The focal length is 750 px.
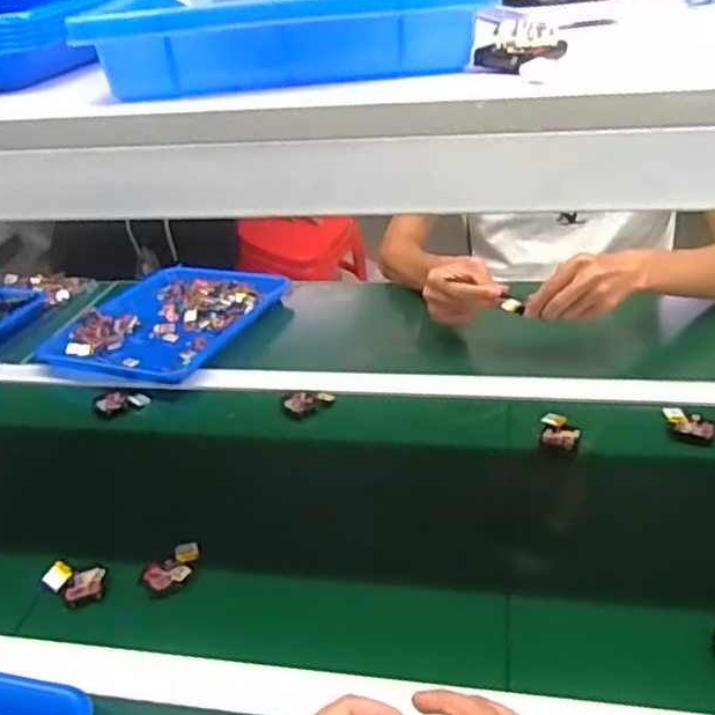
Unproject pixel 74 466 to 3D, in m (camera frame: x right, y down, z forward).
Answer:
(-0.423, 0.163, 1.118)

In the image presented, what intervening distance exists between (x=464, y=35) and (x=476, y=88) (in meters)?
0.05

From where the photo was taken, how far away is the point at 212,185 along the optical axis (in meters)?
0.38

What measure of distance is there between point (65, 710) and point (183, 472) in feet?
2.23

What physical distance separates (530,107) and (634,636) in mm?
419

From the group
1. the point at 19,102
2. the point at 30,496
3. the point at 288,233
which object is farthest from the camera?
the point at 288,233

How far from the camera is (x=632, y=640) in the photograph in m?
0.57

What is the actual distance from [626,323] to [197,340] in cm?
61.5

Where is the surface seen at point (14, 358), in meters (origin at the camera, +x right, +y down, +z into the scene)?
(-0.485, 0.001, 1.058)

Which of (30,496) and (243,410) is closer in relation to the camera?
(243,410)

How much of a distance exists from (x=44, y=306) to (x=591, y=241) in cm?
81.9

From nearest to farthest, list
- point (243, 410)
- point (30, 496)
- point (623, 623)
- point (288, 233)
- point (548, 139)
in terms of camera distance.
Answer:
point (548, 139), point (623, 623), point (243, 410), point (30, 496), point (288, 233)

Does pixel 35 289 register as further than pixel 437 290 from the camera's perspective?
Yes

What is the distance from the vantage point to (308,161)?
1.200 feet

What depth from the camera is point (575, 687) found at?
0.55 m

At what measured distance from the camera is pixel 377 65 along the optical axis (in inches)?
15.95

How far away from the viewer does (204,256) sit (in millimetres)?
1791

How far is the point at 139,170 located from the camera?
1.289 ft

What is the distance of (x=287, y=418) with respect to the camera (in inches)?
34.10

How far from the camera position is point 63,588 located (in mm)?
645

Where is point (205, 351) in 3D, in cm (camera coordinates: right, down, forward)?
(-19.5, -0.8, 96.2)

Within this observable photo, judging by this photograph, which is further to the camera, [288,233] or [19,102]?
[288,233]

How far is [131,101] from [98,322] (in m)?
0.69
